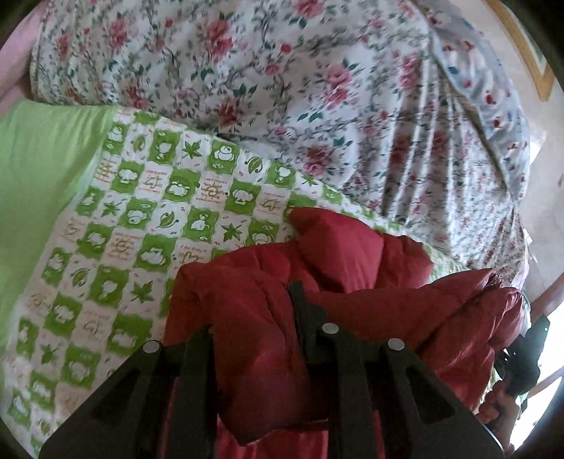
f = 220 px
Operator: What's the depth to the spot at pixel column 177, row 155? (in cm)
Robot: 24.9 centimeters, roughly.
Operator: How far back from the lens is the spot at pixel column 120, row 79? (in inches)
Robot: The spot at pixel column 120, row 79 sits about 7.3 inches away.
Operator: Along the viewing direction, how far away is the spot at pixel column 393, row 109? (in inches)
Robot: About 8.4 inches from the camera.
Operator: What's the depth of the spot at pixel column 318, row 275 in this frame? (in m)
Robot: Somewhere near 0.234 meters.
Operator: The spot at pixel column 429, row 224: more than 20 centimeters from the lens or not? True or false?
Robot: true
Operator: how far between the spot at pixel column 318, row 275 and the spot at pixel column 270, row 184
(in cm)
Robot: The distance is about 13.2 centimeters.
